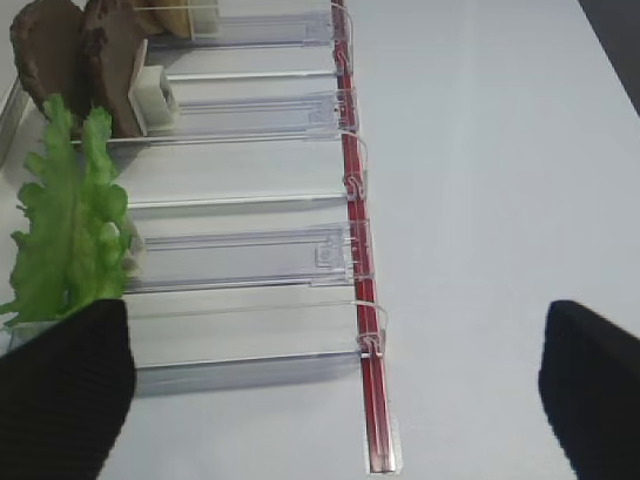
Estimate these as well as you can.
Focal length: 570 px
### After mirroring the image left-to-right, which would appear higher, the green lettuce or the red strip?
The green lettuce.

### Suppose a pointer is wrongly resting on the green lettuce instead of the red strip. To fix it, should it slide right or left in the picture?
Right.

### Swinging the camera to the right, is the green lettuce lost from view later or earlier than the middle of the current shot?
Earlier.

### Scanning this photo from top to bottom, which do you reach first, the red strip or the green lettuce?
The green lettuce.

